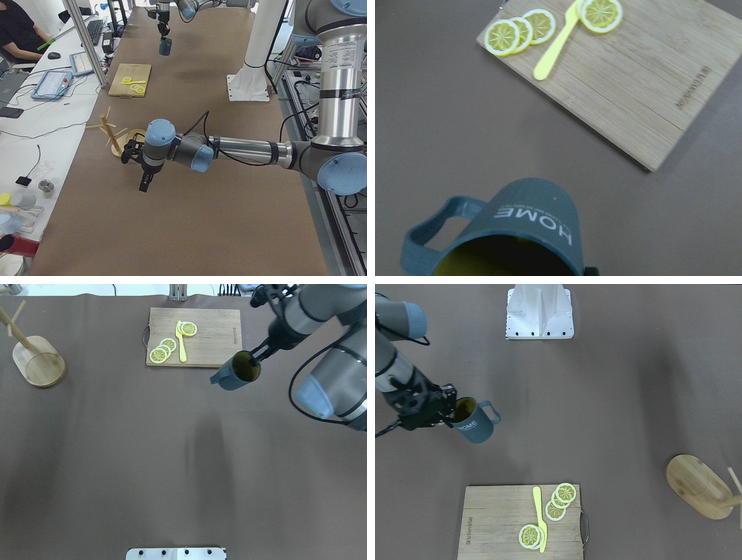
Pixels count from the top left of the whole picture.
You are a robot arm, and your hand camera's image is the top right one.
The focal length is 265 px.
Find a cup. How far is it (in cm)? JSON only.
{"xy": [530, 230], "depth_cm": 13.0}
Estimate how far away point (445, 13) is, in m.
0.46
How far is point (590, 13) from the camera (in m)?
0.38
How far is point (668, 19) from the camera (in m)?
0.37
